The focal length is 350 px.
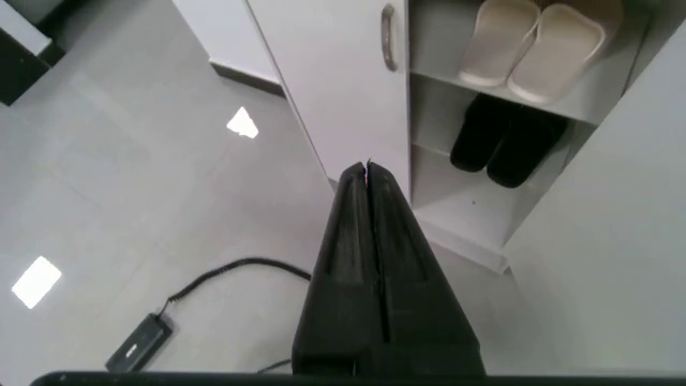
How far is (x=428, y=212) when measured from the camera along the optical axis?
875mm

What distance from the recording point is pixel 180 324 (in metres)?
1.030

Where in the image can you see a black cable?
[212,273]

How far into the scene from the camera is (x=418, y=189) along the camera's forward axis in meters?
0.922

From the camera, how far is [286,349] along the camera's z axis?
3.028ft

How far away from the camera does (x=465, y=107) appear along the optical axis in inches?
29.23

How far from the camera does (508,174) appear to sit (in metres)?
0.651

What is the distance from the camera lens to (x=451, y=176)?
0.915 m
